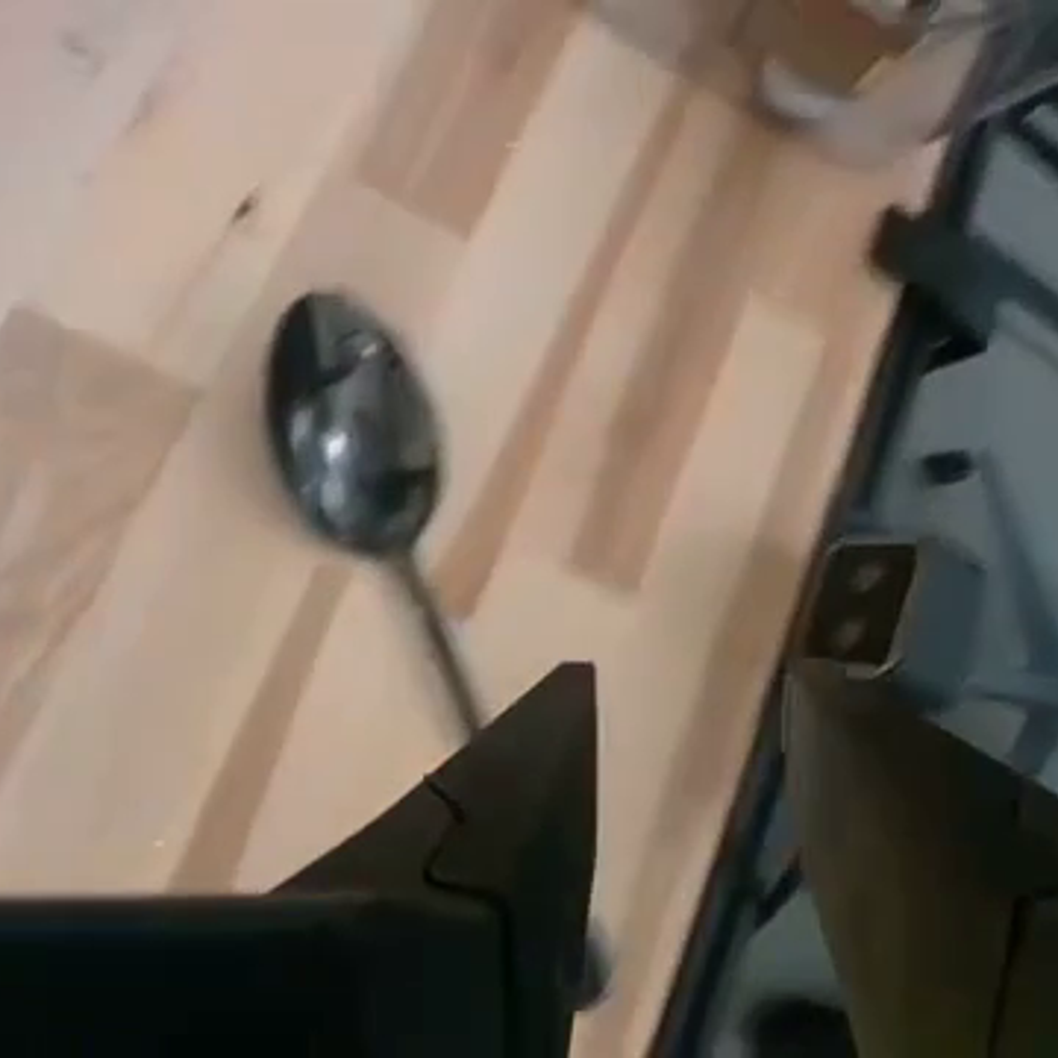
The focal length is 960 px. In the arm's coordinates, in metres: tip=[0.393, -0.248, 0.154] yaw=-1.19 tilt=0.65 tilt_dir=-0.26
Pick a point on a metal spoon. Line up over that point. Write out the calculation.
Metal spoon: pixel (354, 456)
Going straight down, the gripper lands at: (407, 698)
Error right in the image ≈ -0.020 m
Error up in the image ≈ 0.060 m
Image right, in the arm's axes = (cos(yaw), sin(yaw)) = (cos(-1.19), sin(-1.19)) = (0.372, -0.928)
Image up, in the arm's axes = (-sin(yaw), cos(yaw)) = (0.928, 0.372)
Move = error right × image right + error up × image up = -0.020 × (0.372, -0.928) + 0.060 × (0.928, 0.372) = (0.048, 0.041) m
Goal = tip + move = (0.393, -0.248) + (0.048, 0.041) = (0.441, -0.207) m
Distance to move = √(0.048² + 0.041²) = 0.063 m
Lined up already (within 0.02 m)? 0.063 ≥ 0.02, so no
